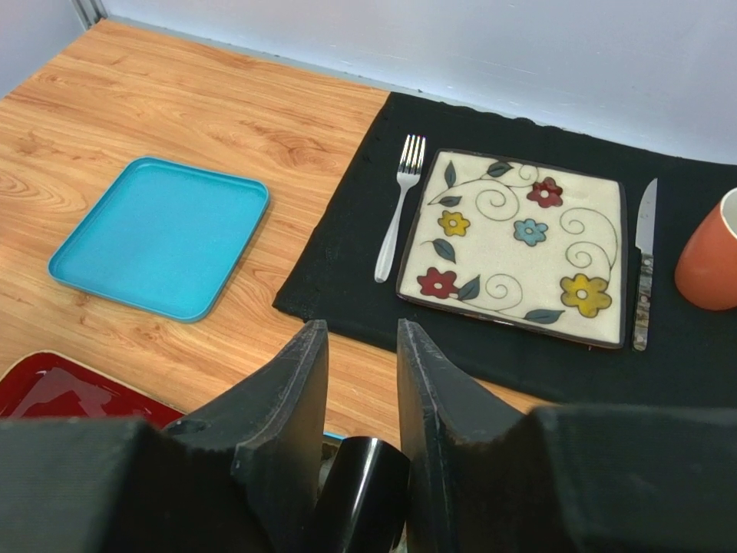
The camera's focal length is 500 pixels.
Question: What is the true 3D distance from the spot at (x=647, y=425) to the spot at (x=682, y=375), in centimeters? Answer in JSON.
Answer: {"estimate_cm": 48.7}

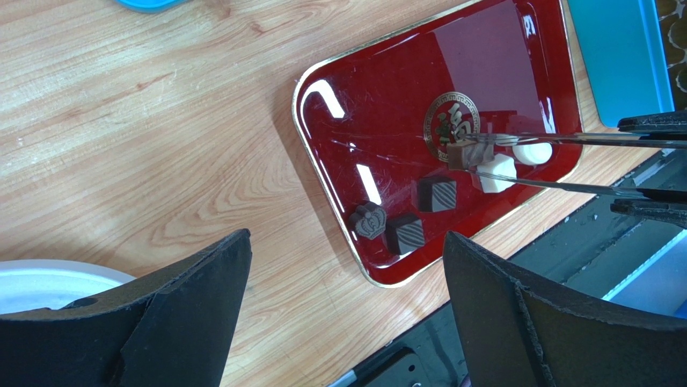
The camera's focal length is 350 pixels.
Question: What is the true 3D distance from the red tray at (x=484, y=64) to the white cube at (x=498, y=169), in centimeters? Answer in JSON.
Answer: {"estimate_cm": 8.5}

